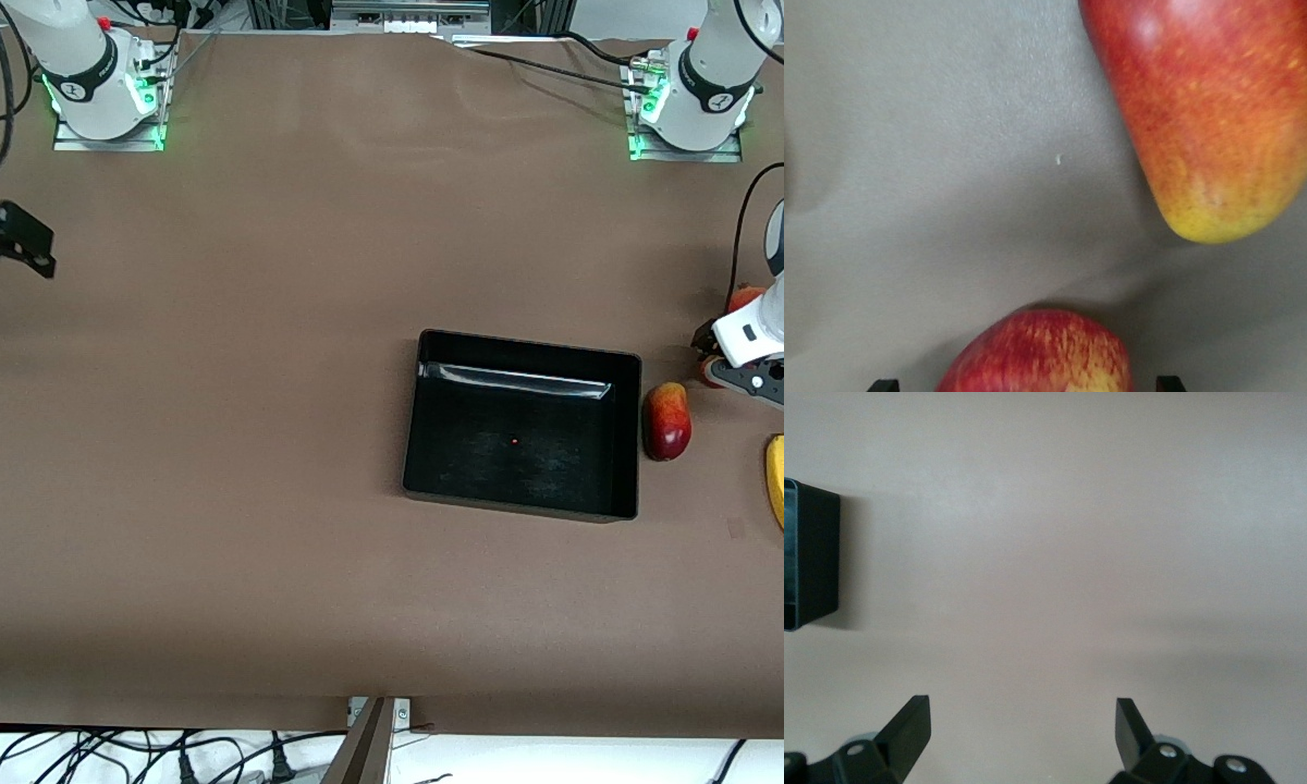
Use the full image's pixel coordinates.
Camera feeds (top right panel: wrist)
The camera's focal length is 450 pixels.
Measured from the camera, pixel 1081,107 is 16.6 centimeters away.
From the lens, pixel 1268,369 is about 17.5 centimeters away.
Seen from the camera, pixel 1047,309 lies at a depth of 16.3 centimeters.
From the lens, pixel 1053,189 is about 17.0 centimeters away.
